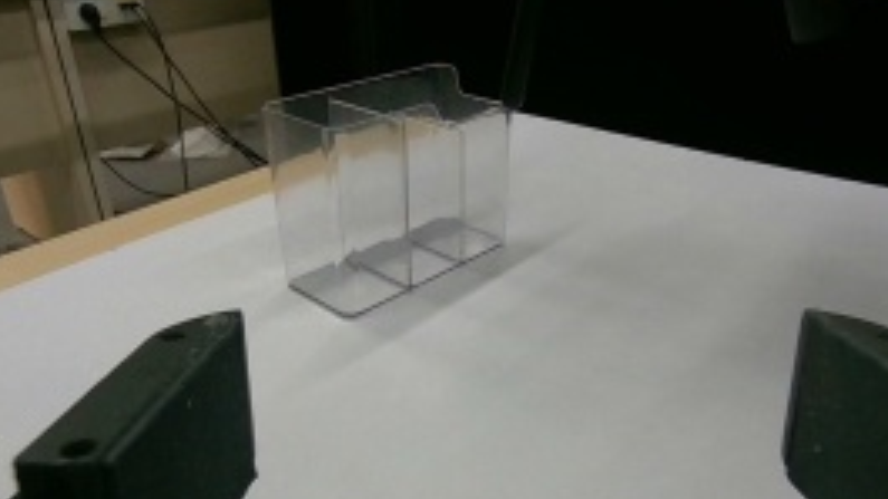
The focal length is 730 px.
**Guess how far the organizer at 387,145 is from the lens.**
348 millimeters

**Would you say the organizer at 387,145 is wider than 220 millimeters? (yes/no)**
No

